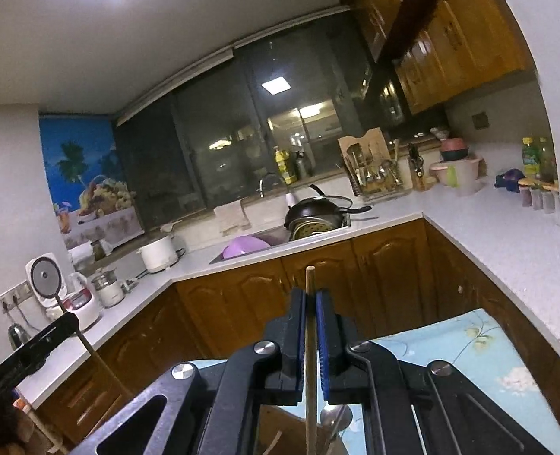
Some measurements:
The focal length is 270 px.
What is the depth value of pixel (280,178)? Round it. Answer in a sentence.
The z-distance from the camera to pixel (280,178) is 1.74 meters.

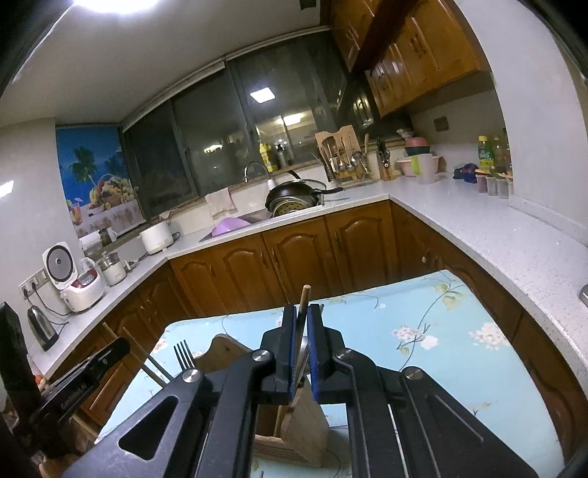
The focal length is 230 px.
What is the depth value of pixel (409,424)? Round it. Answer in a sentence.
The z-distance from the camera to pixel (409,424) is 0.05 meters.

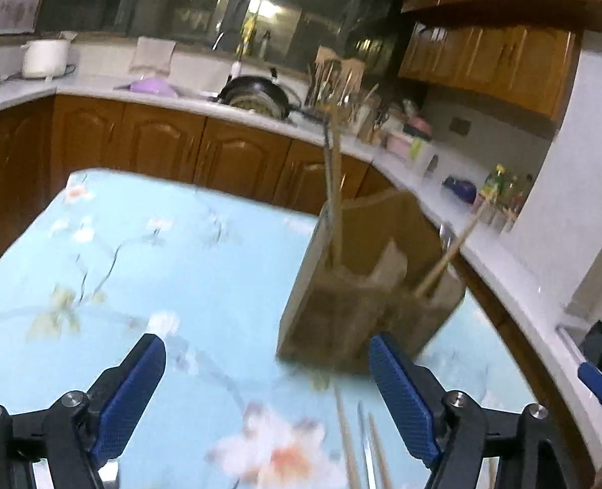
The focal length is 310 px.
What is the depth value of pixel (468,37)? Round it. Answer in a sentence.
The z-distance from the camera to pixel (468,37) is 1.06 meters.

